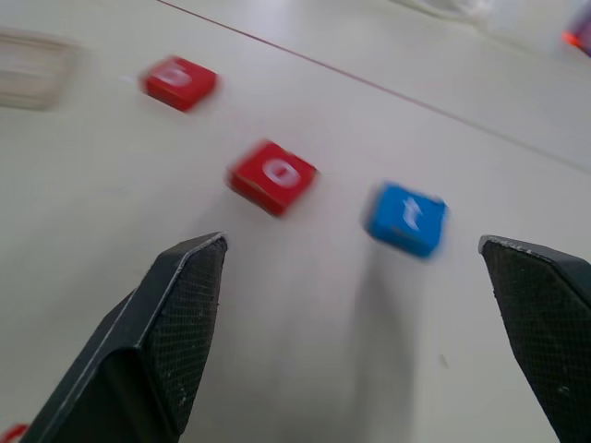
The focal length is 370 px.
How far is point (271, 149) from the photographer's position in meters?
0.169

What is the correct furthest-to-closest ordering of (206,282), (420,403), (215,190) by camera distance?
(215,190), (420,403), (206,282)

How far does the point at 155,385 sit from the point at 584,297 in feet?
0.252

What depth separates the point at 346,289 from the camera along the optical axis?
139mm

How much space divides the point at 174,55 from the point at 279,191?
120mm

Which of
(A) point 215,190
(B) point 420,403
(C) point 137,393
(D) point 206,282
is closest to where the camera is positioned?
(C) point 137,393

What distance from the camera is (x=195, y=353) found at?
3.03 inches

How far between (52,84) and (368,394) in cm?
19.4

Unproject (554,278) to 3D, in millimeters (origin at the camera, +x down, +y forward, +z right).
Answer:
(11, 71, 52)

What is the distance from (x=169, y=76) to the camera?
19.1cm

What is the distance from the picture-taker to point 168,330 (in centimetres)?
6.5

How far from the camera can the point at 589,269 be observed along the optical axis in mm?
70

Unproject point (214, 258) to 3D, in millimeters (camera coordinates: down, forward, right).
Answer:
(10, 93, -19)

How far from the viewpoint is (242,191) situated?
6.19 inches

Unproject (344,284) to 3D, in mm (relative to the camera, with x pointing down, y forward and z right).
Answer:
(24, 140, 21)

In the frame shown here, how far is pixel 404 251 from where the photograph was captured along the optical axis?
158 mm

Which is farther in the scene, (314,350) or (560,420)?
(314,350)

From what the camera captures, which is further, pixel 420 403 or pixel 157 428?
pixel 420 403

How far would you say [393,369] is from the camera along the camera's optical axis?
0.123 m

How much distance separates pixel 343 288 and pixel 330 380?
0.035 m

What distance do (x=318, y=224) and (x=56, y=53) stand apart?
16.4 cm

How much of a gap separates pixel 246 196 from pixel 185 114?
60 mm

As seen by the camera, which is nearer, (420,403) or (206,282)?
(206,282)
